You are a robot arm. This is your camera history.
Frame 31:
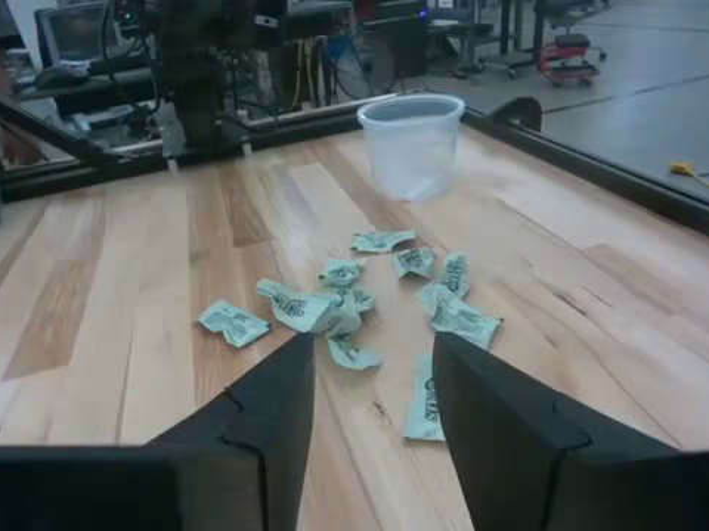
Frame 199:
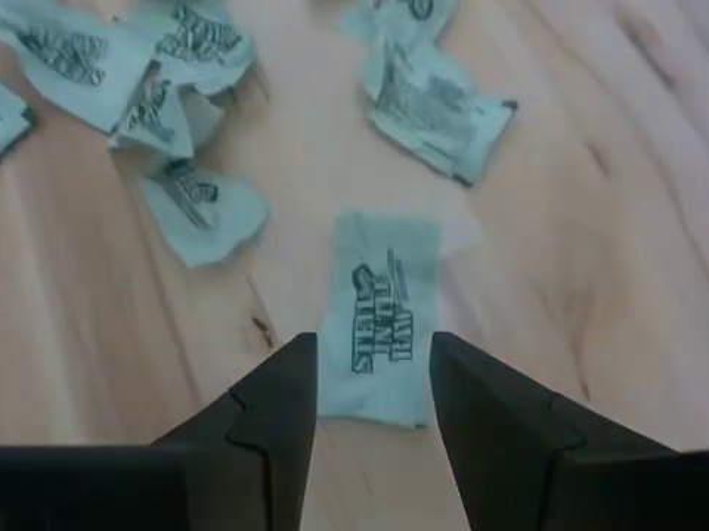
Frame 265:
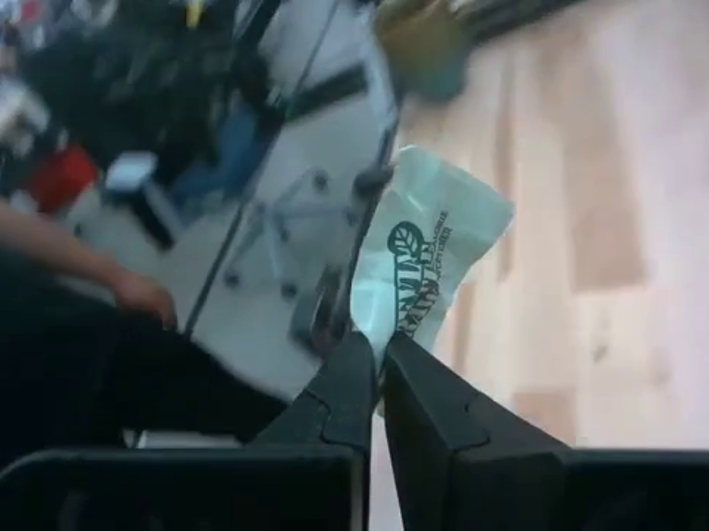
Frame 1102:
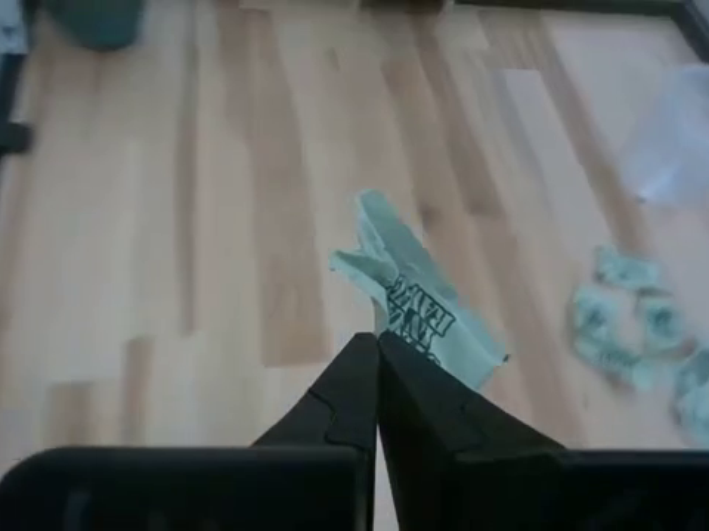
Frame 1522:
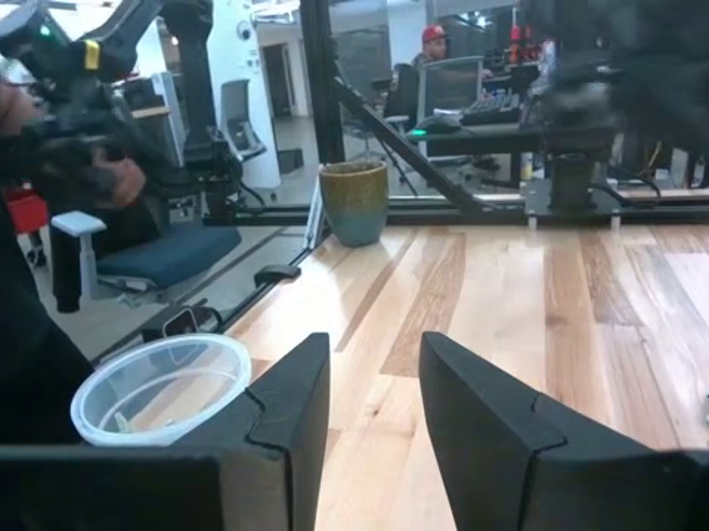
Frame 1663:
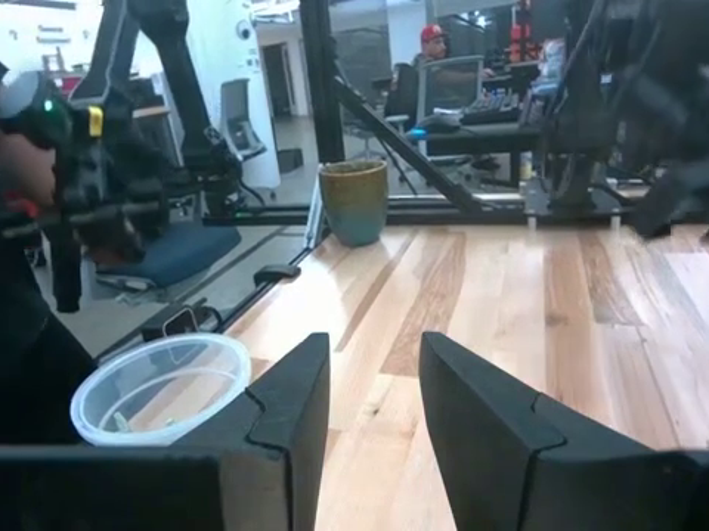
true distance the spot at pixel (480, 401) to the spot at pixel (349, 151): 76 centimetres
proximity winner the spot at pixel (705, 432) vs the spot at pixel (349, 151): the spot at pixel (705, 432)
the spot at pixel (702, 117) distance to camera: 33 centimetres
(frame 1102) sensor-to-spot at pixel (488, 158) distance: 45 centimetres
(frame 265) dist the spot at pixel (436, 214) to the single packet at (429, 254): 1 centimetre
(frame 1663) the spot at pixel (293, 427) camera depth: 6 centimetres
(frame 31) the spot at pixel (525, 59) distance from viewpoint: 396 centimetres
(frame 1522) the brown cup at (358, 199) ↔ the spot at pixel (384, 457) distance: 42 centimetres
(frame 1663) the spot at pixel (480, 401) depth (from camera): 7 centimetres
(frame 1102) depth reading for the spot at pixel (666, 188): 44 centimetres
